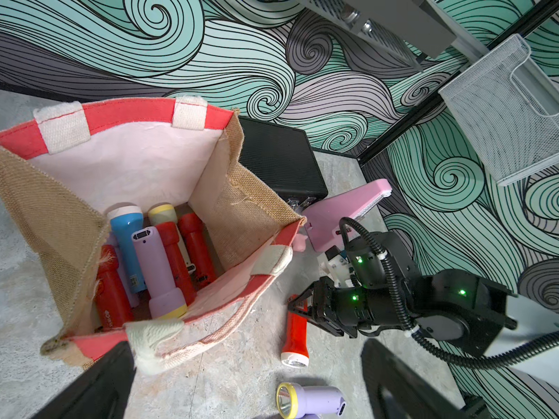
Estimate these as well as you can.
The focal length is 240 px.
Prompt: The lilac flashlight @ (x=301, y=400), left or right of the fingertips, and how much?
Response: 0.088 m to the right

Prompt: In the wrist-mounted camera's picture, how far above or below the tool's aim does the lilac flashlight @ (x=301, y=400) appear?
Response: 0.333 m down

Prompt: Report the distance the lilac flashlight @ (x=301, y=400) lies ahead of the fingertips along the gripper's heading.
Response: about 0.147 m

